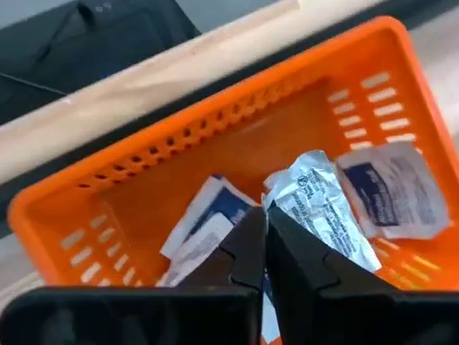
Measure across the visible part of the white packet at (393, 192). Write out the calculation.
Actual size ≈ 4.8 cm
Edges: (373, 148), (414, 239)
Size in pixels = sqrt((414 - 373)^2 + (239 - 148)^2) = 100 px
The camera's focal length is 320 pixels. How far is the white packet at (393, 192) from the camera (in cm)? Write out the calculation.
Depth = focal length * actual size / size in pixels = 320 * 4.8 / 100 = 15.4 cm
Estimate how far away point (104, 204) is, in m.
0.15
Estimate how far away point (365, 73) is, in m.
0.14
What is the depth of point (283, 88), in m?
0.14
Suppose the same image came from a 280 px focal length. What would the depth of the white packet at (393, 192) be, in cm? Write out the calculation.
Depth = focal length * actual size / size in pixels = 280 * 4.8 / 100 = 13.4 cm
